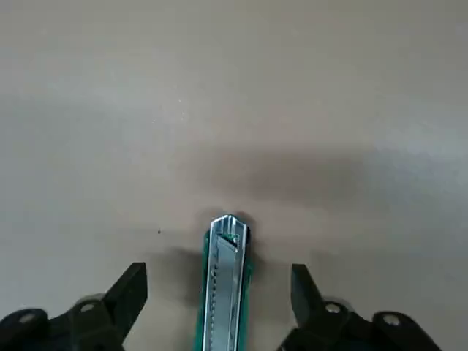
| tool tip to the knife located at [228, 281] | 1.3 cm |
